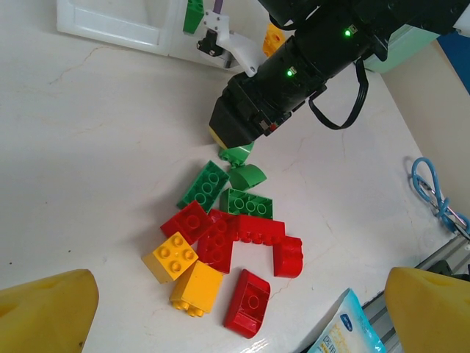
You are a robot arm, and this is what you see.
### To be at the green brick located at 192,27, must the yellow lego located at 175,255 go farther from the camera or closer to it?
farther

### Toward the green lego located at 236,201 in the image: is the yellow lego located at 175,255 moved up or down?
up

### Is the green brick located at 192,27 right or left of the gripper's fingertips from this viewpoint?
left

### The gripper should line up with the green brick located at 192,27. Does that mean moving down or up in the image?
up

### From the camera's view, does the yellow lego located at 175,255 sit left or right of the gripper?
left

